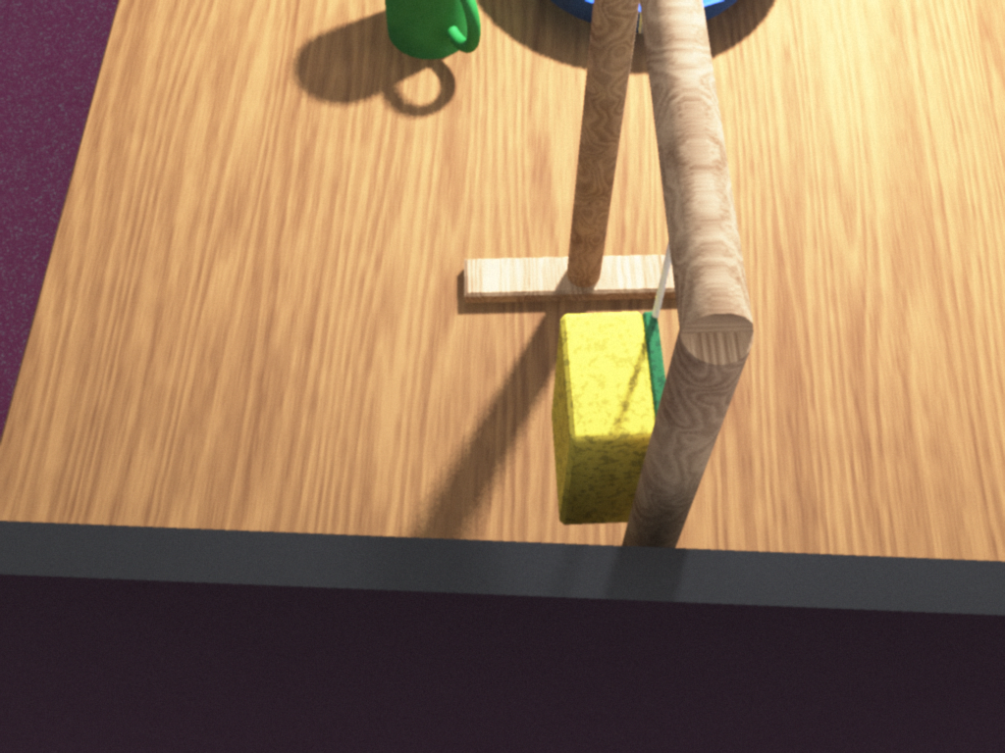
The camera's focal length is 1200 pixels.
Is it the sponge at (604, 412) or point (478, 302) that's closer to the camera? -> sponge at (604, 412)
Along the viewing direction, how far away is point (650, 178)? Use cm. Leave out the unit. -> 86.1
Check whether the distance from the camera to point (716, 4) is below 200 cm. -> Yep
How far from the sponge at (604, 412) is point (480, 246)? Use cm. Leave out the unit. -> 37.8
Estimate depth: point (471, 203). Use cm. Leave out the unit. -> 84.9
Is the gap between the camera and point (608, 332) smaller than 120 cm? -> Yep
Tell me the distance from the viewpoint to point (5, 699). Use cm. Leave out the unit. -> 59.0
